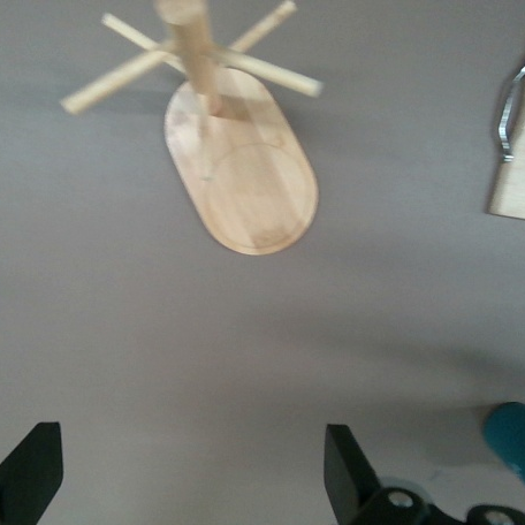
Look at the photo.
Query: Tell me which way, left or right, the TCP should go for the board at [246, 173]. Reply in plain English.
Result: Relative to my fingers, the board at [246, 173] is on my right.
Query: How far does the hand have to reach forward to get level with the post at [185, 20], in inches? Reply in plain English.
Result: Measured along the approach axis, the fingertips are short of the post at [185, 20] by 3.3 in.
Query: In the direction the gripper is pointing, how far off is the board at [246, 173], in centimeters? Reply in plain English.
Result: To be level with the board at [246, 173], the gripper must still advance 36.6 cm.
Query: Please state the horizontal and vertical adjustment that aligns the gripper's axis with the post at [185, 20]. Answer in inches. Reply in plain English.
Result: To center the post at [185, 20] on the tool axis, the gripper moves 0.3 in left and 7.5 in up.
